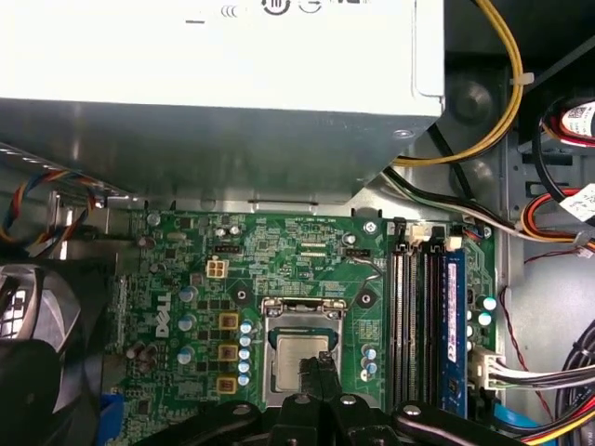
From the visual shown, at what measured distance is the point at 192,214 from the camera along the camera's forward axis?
227 mm

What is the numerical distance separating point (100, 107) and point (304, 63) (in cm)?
5.1

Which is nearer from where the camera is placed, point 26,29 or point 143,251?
point 26,29

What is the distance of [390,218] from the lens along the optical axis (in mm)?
230

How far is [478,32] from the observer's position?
21.2 cm

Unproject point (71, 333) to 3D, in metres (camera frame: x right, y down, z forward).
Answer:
(-0.101, 0.047, 0.162)

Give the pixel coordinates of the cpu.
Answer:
(298, 360)

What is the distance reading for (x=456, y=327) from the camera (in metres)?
0.199

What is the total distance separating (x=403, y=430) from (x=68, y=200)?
0.188 metres

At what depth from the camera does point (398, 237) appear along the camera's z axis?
0.723ft

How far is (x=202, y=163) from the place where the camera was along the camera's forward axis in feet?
0.463

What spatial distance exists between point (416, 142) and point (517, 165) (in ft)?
0.219

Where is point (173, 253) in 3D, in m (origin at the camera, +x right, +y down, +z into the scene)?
(-0.076, 0.016, 0.224)

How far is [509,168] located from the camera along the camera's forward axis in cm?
23.9

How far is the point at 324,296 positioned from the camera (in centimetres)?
22.4

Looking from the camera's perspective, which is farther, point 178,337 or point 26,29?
point 178,337

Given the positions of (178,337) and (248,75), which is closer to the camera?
(248,75)

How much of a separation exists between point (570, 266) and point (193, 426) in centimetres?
25.8
